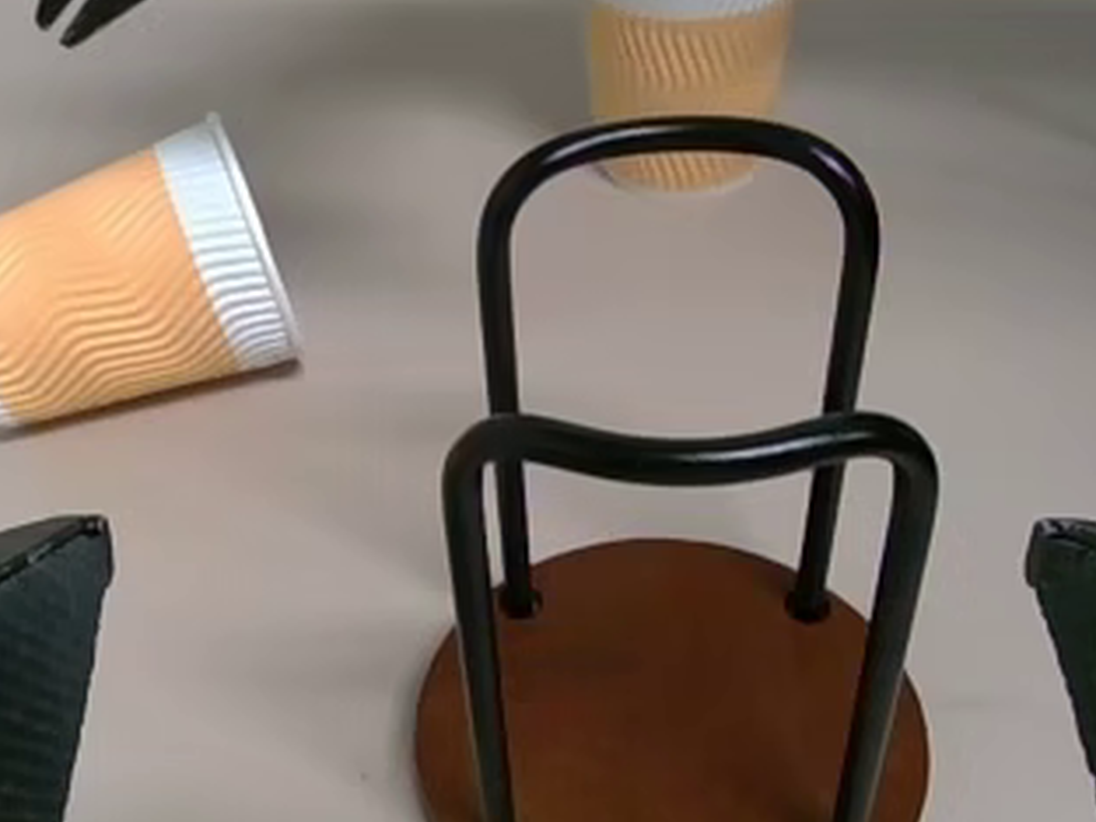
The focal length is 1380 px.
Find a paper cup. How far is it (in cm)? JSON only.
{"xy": [131, 285], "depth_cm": 34.4}
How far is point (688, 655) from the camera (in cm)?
28.1
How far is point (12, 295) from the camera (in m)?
0.343
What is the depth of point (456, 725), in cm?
27.5
